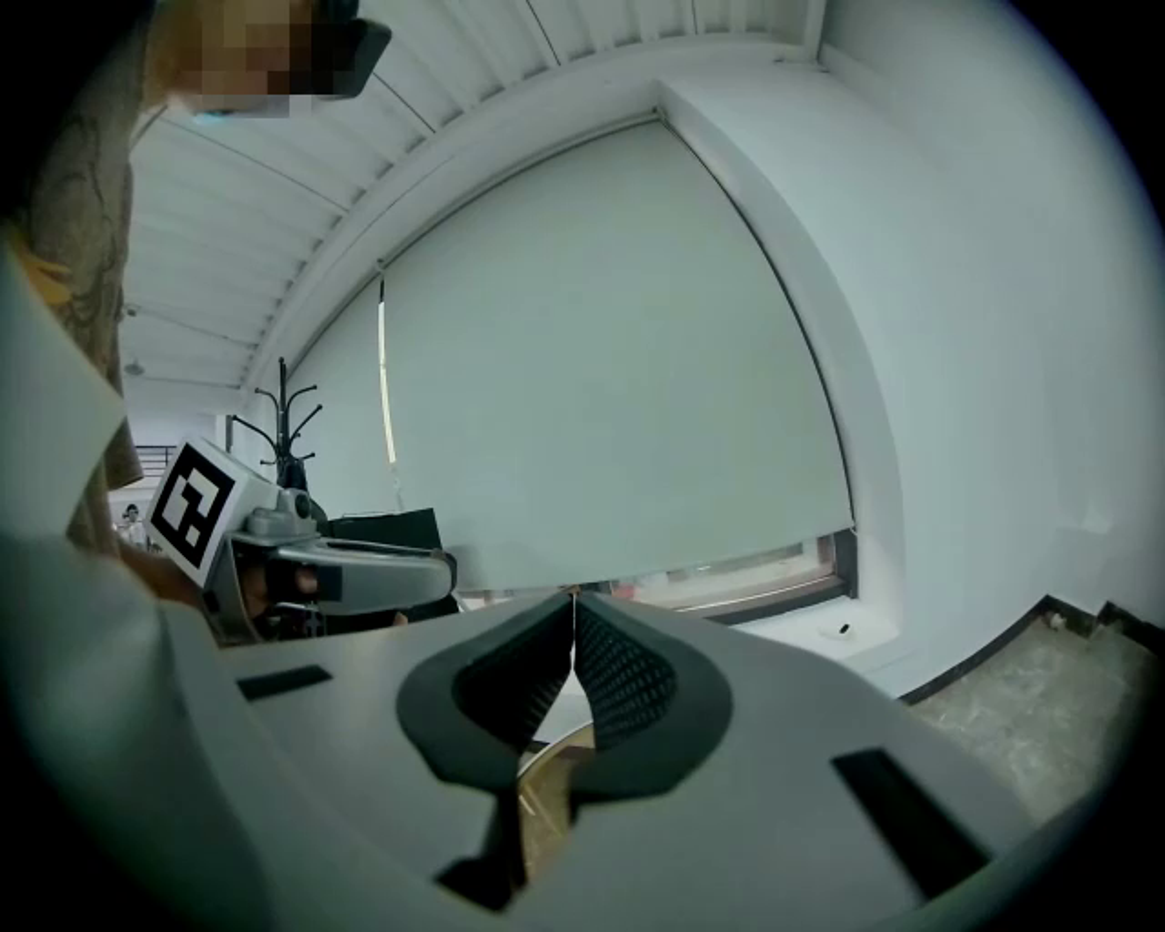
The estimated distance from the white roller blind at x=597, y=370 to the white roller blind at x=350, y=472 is fifty-nine inches.
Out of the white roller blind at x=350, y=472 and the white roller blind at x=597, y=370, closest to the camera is the white roller blind at x=597, y=370.
